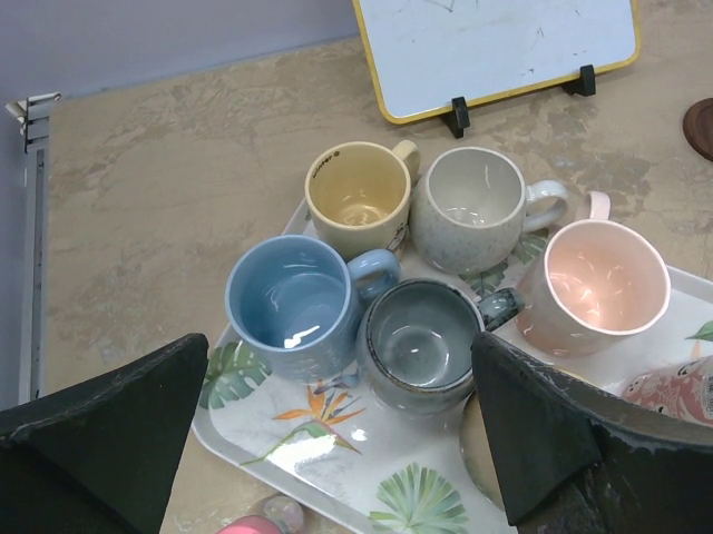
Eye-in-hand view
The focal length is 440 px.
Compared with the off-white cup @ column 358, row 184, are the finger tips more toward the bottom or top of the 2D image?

bottom

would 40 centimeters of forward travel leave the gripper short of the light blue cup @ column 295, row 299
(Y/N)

N

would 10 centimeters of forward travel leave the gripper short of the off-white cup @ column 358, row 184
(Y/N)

Y

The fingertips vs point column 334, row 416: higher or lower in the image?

higher

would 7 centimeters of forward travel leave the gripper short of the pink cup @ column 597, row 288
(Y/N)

Y

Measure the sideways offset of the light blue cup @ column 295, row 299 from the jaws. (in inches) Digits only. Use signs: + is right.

-1.9

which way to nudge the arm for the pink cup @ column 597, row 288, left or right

right

